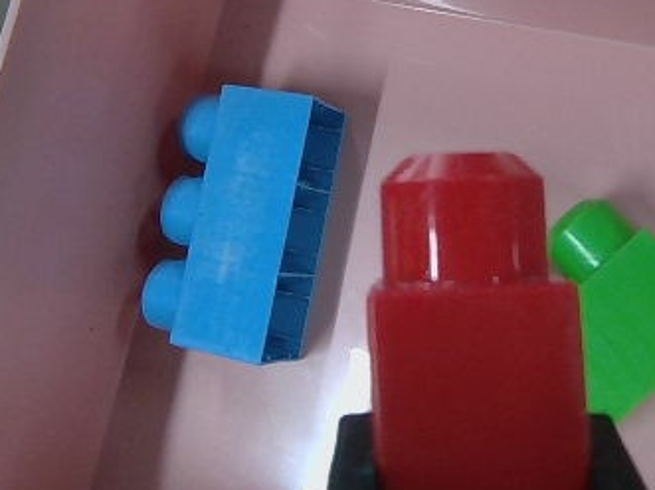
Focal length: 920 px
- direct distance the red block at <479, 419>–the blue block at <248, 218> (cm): 20
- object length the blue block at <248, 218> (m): 0.09
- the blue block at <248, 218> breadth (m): 0.06
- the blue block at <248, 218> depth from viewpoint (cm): 33
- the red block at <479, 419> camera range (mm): 139
